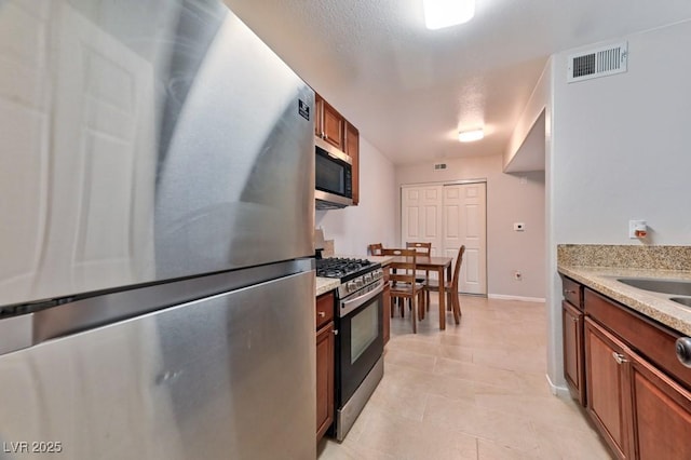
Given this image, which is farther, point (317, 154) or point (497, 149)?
point (497, 149)

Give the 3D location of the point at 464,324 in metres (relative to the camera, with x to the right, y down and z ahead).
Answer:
(1.48, 1.17, 3.46)

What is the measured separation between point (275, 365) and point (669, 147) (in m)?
2.59

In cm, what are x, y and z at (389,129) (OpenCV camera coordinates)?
(55, -128, 353)

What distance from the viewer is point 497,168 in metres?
4.75

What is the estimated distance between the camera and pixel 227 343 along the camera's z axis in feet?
2.33

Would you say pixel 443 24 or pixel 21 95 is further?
pixel 443 24

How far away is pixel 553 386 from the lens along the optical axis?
2.01m

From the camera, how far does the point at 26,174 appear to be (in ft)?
1.32

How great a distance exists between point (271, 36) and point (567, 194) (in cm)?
229

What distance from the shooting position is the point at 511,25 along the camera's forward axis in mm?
1692

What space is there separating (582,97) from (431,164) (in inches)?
129

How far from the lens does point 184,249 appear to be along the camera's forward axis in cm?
61

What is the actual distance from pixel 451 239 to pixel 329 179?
3677 mm

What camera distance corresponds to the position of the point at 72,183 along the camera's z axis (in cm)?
44

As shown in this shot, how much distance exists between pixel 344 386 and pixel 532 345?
2302mm

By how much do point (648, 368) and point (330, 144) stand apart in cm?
210

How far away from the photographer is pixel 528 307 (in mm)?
4176

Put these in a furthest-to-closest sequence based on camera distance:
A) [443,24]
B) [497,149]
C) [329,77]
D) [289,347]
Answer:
[497,149] → [329,77] → [443,24] → [289,347]

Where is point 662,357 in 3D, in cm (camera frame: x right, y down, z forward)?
(109, 44, 96)

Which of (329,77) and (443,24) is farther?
(329,77)

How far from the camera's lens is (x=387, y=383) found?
213 cm

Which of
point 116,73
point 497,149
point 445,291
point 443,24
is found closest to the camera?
point 116,73
